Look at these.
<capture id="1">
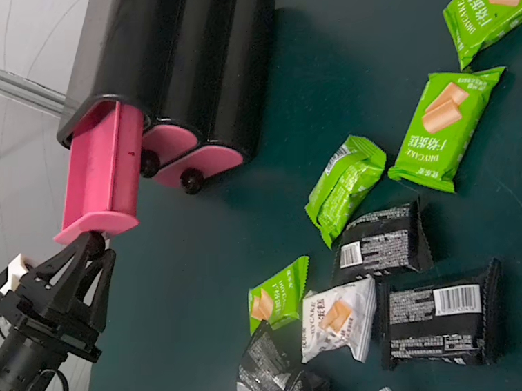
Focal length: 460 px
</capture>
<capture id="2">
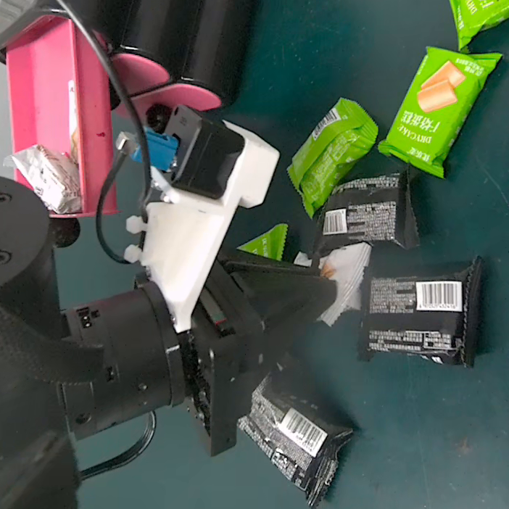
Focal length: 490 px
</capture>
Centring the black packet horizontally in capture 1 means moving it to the left.
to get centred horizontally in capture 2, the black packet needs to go left.
